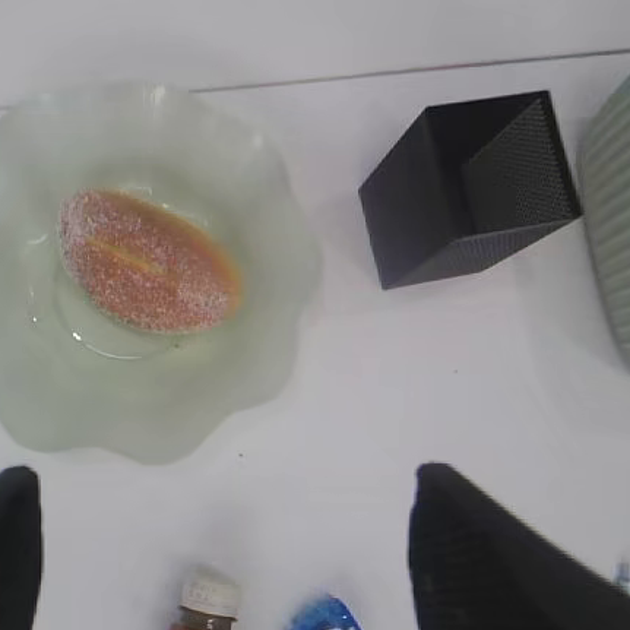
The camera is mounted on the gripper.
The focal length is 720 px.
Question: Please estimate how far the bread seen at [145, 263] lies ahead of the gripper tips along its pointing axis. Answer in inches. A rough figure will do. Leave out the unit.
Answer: 11

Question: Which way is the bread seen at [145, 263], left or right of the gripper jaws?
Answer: left

